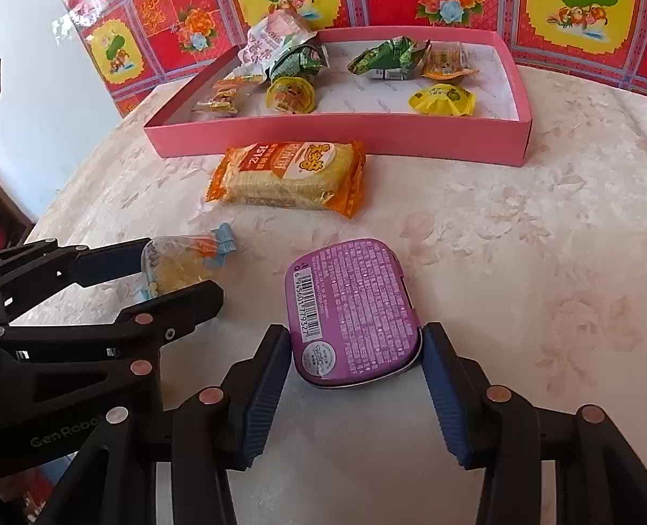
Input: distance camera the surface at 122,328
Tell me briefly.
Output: The camera is 10.0 centimetres from the surface at 122,328.
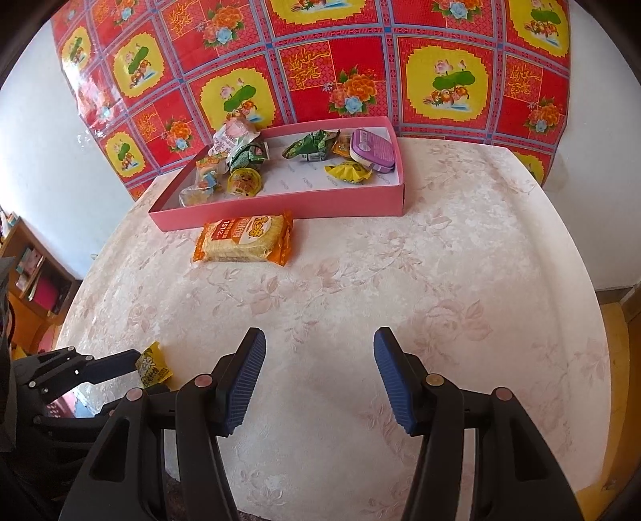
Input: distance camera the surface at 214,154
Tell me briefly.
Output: The camera is 30.8 centimetres from the surface at 214,154.
